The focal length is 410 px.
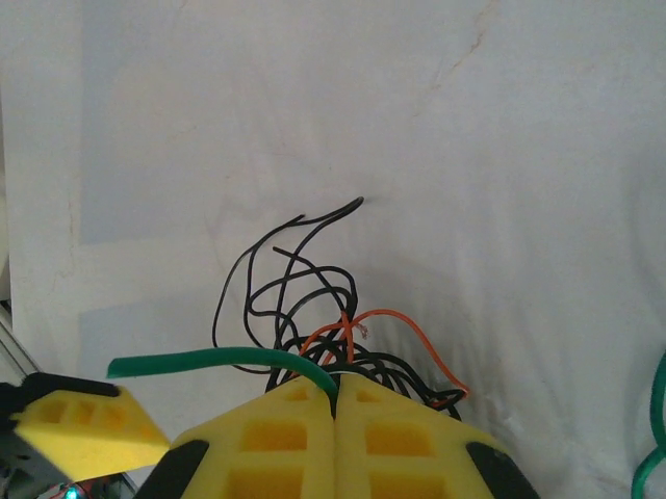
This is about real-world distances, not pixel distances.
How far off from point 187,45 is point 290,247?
0.141 metres

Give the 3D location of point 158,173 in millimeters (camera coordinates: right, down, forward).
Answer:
(-116, -52, 274)

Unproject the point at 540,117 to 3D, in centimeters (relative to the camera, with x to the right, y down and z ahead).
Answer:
(6.7, -4.2, 12.9)

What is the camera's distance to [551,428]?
137 millimetres

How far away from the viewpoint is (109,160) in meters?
0.316

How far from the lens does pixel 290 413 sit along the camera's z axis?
0.073m

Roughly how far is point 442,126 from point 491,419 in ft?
0.359

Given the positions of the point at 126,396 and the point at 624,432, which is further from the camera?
the point at 126,396

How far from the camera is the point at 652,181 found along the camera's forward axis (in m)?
0.114

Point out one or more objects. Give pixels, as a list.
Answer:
- green cable [209,362]

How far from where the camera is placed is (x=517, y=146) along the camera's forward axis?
13.5cm

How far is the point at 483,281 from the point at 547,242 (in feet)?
0.083

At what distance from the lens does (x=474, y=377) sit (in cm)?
15.2

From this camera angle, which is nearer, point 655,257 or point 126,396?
point 655,257

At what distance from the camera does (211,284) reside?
249mm

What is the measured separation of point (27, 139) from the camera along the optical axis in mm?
429

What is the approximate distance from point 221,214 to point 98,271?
0.605ft

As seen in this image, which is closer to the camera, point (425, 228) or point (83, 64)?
point (425, 228)
